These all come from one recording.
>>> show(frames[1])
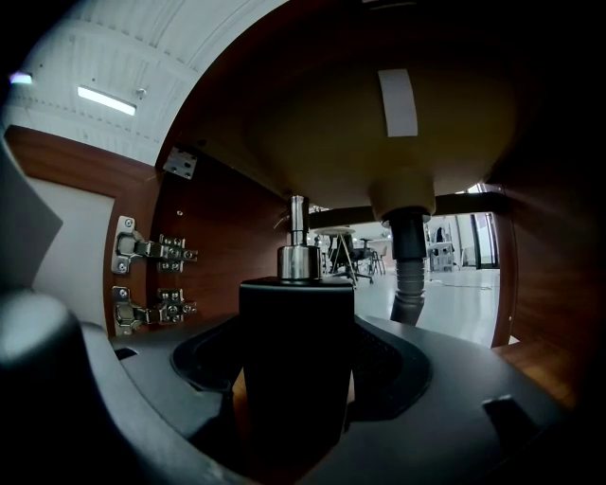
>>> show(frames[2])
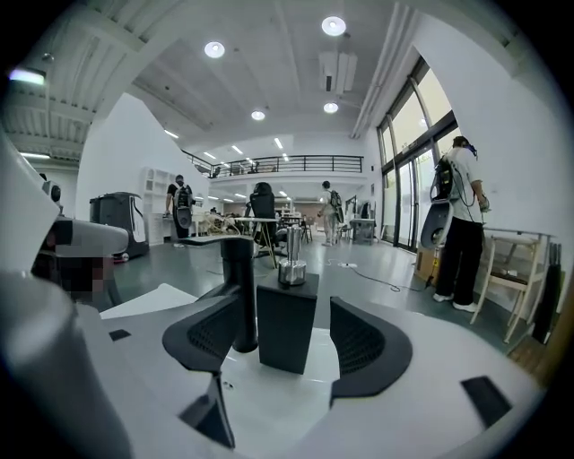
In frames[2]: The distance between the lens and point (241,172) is 6253 millimeters.
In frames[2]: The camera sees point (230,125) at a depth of 5321 millimeters.
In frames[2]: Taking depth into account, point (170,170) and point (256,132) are 4358 millimeters apart.
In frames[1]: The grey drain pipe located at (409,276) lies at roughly 128 millimeters from the camera.
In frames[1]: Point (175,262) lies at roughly 158 millimeters from the camera.
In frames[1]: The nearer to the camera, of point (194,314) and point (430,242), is point (194,314).
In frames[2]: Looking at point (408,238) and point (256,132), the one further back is point (256,132).
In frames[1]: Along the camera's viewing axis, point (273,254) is 352 millimeters out.
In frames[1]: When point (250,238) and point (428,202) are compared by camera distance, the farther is point (250,238).
